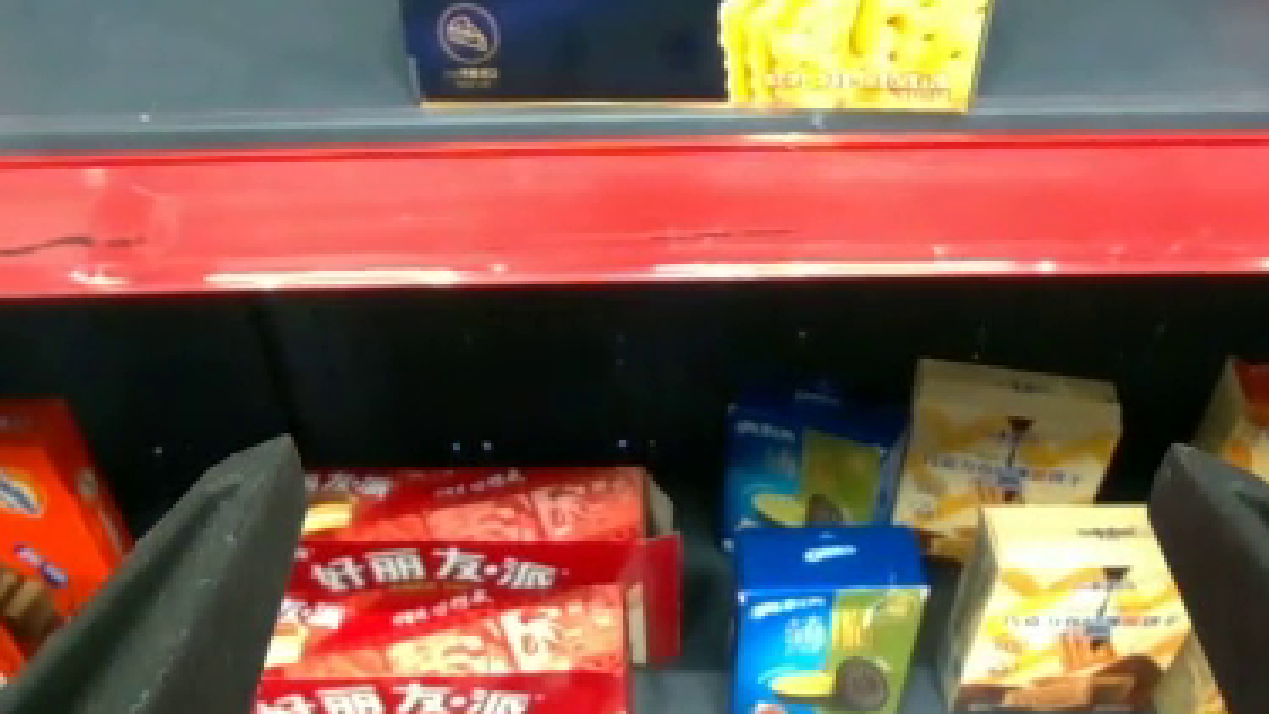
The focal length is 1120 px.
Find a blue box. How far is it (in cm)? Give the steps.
Pixel: (834, 580)
Opposite edges: (736, 632), (918, 632)
Apparent size = 918 - 736 = 182 px
True size ~ 9.9 cm
Distance = focal length * true size / apparent size = 1120 * 9.9 / 182 = 60.9 cm
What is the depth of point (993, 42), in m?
0.356
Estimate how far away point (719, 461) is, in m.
0.788
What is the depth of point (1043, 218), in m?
0.336
